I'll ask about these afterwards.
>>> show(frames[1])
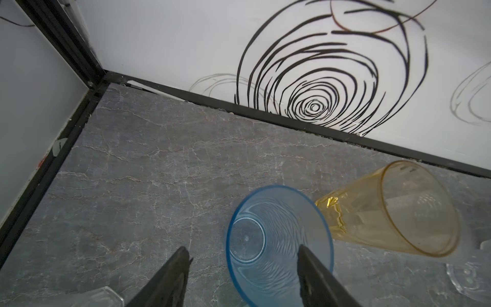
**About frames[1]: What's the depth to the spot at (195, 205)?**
Depth: 0.257 m.

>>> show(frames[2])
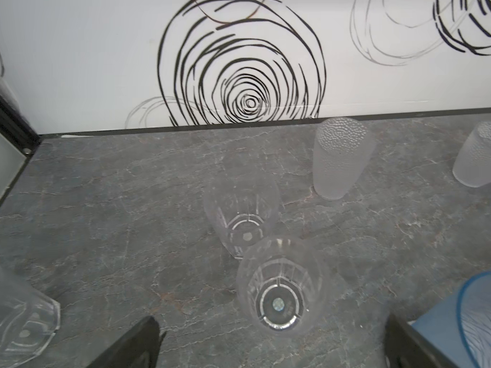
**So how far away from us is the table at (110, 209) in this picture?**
Depth: 0.382 m.

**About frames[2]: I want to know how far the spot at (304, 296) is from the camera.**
Roughly 0.278 m from the viewpoint.

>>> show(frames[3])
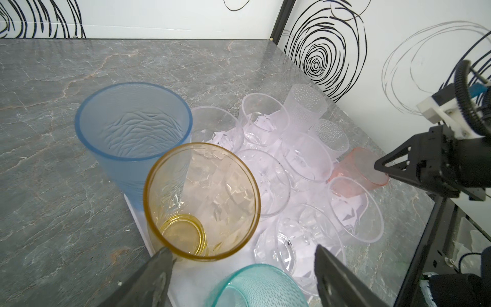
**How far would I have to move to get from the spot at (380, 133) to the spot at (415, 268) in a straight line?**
Close to 0.364 m.

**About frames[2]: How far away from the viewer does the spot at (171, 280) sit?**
0.310 m, roughly.

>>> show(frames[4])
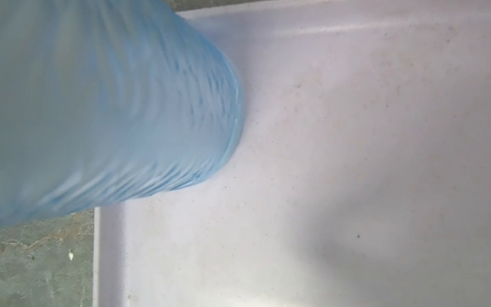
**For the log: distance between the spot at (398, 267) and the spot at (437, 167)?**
Looks like 0.040 m.

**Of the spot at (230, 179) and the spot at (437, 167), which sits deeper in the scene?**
The spot at (230, 179) lies farther out.

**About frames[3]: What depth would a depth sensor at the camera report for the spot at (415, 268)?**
Around 0.312 m.

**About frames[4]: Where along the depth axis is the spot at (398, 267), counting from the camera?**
Looks like 0.109 m.

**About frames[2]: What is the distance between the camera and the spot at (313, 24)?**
The depth is 0.394 m.

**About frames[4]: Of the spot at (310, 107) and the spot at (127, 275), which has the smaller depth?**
I'd say the spot at (310, 107).

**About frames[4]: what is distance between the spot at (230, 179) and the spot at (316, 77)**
Around 0.057 m, point to point.

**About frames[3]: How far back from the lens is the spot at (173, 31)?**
Roughly 0.501 m from the viewpoint.

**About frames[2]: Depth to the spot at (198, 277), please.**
0.309 m, roughly.

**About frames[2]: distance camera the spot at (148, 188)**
About 0.401 m from the camera.

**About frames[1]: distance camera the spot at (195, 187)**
Roughly 0.267 m.

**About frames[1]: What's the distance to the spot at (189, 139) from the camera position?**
It's about 0.293 m away.

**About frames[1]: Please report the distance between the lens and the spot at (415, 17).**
Approximately 0.211 m.

